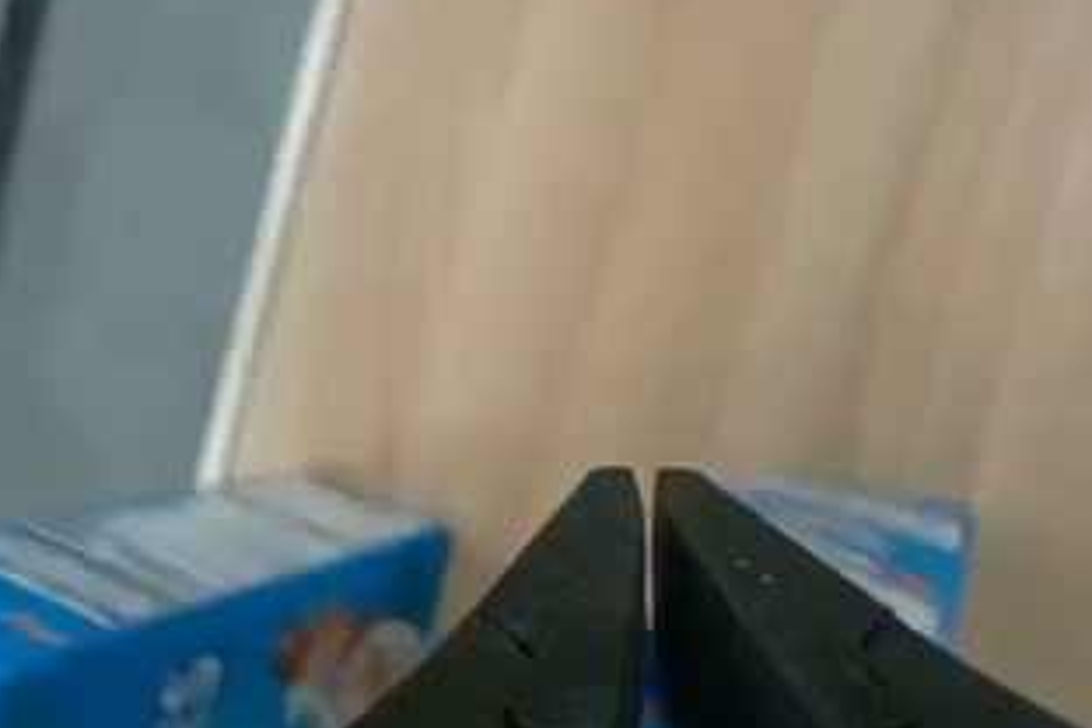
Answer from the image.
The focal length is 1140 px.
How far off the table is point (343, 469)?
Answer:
0 mm
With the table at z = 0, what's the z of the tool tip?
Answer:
117 mm
